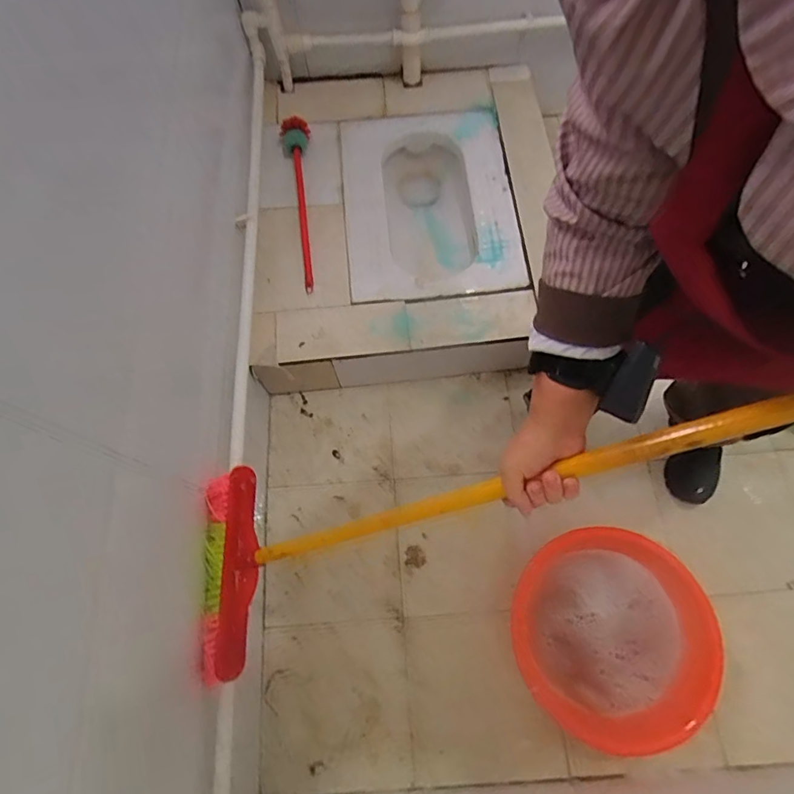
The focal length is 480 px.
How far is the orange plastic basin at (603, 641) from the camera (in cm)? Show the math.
Edge pixels: (617, 527), (617, 757)
Actual size: about 43.7 cm
Apparent size = 757 - 527 = 230 px
Depth = focal length * actual size / apparent size = 480 * 43.7 / 230 = 91.2 cm
